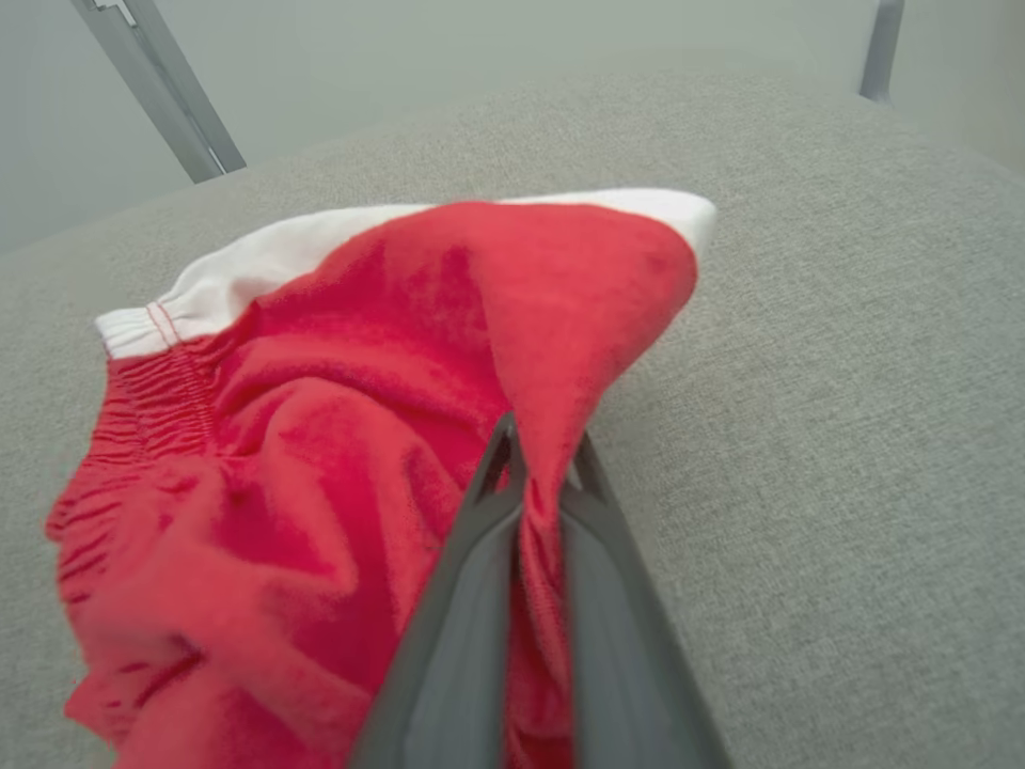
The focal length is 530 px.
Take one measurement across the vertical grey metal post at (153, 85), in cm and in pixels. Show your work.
Physical size ~ 7.5 cm
Edge pixels: (136, 97), (187, 63)
Size in the image = sqrt((187 - 136)**2 + (97 - 63)**2) = 61 px
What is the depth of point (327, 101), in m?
0.676
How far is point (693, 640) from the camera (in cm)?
13.2
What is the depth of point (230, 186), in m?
0.359
